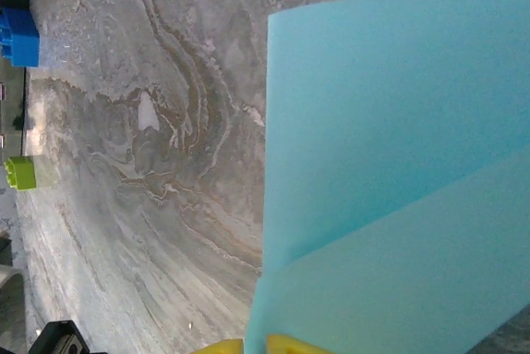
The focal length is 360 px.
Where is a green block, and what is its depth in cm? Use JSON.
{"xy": [21, 179], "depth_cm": 40.6}
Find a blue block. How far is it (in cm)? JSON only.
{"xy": [17, 34], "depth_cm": 28.2}
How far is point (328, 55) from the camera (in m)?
0.08
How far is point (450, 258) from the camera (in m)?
0.07
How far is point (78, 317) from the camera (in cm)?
36.9
